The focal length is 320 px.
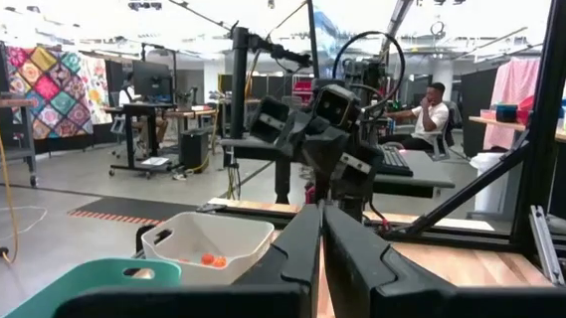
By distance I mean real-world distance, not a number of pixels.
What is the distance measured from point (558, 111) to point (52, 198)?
13.560 feet

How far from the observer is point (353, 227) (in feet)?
0.280

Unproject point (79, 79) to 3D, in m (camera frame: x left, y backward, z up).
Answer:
(3.463, -5.551, 1.360)

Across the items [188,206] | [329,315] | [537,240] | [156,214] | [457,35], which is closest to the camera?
[329,315]

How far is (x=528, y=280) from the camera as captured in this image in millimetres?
551

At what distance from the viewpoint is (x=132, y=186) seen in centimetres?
388.4

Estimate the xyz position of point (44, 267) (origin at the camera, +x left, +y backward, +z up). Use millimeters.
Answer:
(1573, -2140, -719)

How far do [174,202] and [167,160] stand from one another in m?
1.329

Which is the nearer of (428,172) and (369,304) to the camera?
(369,304)

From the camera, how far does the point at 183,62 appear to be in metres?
5.544

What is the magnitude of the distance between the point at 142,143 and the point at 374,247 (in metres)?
5.194

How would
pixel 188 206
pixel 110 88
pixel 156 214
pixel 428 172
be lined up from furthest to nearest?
pixel 110 88 > pixel 188 206 > pixel 156 214 > pixel 428 172

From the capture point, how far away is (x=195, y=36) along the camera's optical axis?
534.3 centimetres

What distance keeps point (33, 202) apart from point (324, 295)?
149.91 inches

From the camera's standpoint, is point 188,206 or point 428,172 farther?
point 188,206

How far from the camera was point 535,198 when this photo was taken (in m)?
0.627

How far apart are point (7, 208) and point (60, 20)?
135.44 inches

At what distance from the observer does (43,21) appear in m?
5.168

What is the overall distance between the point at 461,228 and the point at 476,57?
4954mm

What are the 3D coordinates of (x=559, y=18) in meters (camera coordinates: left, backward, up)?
(-0.502, -0.568, 0.256)

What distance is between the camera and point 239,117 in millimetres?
1174

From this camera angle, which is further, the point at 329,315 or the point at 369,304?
the point at 329,315

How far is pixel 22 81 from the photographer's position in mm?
4905
